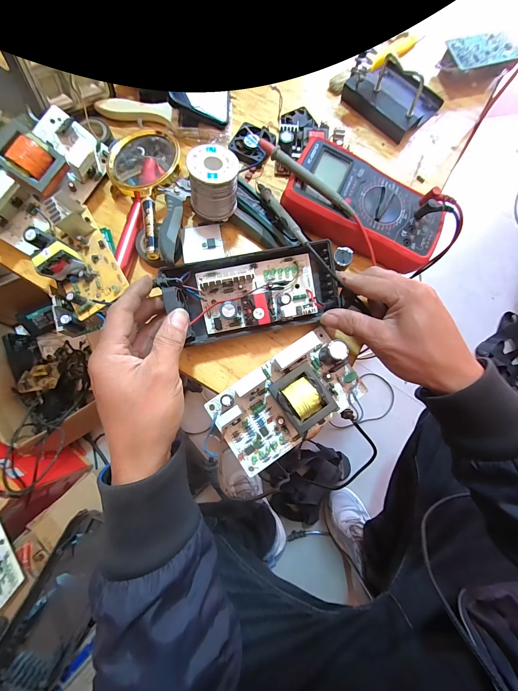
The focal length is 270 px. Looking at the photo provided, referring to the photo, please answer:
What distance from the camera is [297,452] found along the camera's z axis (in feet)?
2.367

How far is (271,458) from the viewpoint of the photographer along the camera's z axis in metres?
0.286

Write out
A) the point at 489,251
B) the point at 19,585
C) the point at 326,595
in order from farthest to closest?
1. the point at 489,251
2. the point at 326,595
3. the point at 19,585

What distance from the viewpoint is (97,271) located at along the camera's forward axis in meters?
0.288

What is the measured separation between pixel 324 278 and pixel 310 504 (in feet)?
2.107

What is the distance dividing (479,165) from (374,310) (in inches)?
47.12

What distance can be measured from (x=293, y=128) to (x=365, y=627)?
0.625 metres

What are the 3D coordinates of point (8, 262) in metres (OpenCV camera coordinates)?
(-0.301, -0.100, 0.328)

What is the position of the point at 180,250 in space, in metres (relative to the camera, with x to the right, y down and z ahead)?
(-0.092, -0.111, 0.320)

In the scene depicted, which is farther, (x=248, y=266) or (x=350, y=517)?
(x=350, y=517)

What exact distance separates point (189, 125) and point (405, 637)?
70.4 centimetres

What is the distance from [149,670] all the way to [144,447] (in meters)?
0.158

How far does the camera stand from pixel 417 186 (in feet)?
1.197

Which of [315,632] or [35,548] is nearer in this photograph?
[315,632]

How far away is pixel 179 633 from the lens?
0.202m

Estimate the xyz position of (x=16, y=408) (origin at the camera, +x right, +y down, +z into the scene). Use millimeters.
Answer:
(-604, 157, 680)

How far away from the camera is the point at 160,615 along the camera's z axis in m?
0.201

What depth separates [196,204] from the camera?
0.311 meters

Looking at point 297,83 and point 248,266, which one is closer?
point 248,266

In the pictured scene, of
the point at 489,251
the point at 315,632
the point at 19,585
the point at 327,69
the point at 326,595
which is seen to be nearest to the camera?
the point at 315,632

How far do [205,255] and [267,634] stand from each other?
1.454ft

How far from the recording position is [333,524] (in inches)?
28.34

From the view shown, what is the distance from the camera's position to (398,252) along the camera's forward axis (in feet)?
0.997
